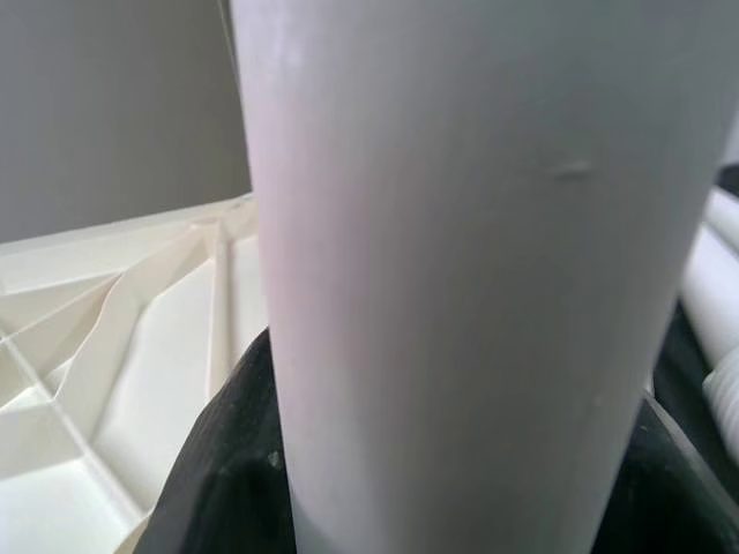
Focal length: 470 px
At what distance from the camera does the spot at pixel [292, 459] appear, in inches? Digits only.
2.3
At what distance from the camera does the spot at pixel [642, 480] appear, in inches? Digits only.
2.4
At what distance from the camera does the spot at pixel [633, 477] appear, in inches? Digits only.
2.4
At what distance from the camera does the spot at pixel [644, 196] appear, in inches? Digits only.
1.9
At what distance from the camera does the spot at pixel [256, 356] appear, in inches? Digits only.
2.9
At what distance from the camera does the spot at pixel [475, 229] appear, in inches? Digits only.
1.8
